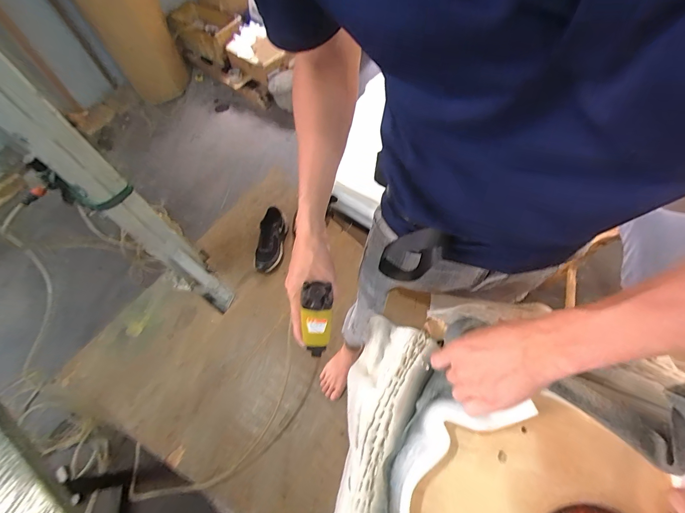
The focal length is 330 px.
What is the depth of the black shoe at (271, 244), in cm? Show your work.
Opposite edges: (277, 207), (265, 274)
Real size across the view ≈ 28.7 cm
Size in the image = sqrt((277 - 265)^2 + (274 - 207)^2) = 68 px
Distance from the camera = focal length * real size / size in the image = 330 * 28.7 / 68 = 139.3 cm
